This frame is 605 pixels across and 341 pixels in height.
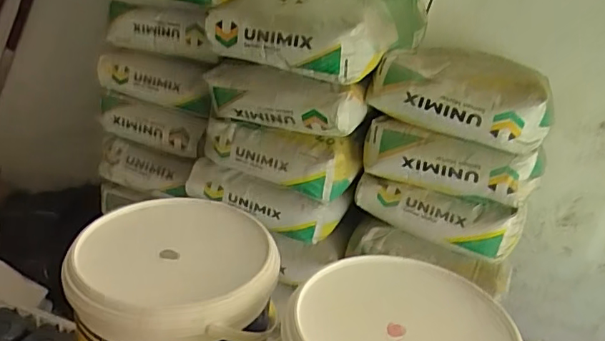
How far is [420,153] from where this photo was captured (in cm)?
110.3

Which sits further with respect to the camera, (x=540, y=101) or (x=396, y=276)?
(x=540, y=101)

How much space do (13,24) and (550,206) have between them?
1.76 meters

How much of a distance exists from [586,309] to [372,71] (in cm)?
113.8

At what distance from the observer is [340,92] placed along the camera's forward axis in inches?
42.92

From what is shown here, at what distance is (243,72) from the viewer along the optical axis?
3.791 feet

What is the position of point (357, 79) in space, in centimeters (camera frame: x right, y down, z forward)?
(11.2, -18.4, 109.7)

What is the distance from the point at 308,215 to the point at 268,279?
0.73m

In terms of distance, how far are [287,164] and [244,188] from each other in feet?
0.46

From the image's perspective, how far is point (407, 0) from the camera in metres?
1.40

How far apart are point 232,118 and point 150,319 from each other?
2.712 ft

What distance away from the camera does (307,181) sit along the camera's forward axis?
3.806ft

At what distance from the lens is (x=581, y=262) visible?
1639 mm

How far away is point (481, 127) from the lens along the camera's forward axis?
1.04m

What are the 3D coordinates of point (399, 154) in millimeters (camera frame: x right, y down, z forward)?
(200, -33, 1123)

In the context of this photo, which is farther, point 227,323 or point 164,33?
point 164,33

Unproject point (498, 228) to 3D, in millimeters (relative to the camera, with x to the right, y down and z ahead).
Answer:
(403, 120, 1117)

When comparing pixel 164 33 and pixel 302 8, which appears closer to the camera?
pixel 302 8

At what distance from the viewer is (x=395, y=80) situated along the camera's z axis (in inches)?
44.88

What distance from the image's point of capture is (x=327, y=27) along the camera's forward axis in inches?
40.82

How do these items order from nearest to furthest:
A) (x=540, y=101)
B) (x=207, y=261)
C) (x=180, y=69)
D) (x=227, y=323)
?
(x=227, y=323) → (x=207, y=261) → (x=540, y=101) → (x=180, y=69)

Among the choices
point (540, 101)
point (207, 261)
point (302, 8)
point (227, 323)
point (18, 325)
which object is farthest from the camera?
point (302, 8)

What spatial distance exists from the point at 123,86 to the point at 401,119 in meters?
0.69
